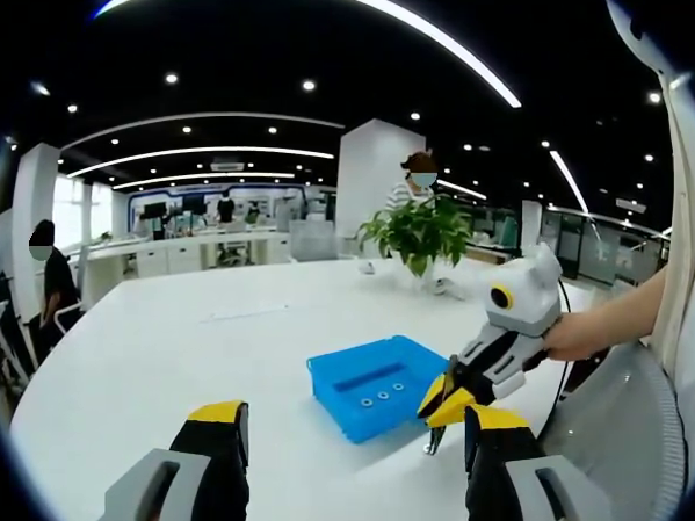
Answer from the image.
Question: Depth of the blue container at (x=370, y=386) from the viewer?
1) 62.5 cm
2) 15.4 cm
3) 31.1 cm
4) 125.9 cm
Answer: 3

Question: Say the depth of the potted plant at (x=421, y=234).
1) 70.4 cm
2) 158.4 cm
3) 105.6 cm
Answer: 1

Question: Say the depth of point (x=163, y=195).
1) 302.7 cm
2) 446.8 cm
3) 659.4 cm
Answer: 2

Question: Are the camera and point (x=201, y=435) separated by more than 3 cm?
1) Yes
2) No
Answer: 1

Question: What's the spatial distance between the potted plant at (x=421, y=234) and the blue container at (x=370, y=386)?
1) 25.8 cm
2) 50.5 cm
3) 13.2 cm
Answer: 2

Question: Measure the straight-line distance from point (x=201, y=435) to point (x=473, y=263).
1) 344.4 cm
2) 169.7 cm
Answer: 2

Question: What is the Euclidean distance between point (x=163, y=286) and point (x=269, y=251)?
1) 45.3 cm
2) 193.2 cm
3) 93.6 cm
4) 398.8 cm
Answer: 2

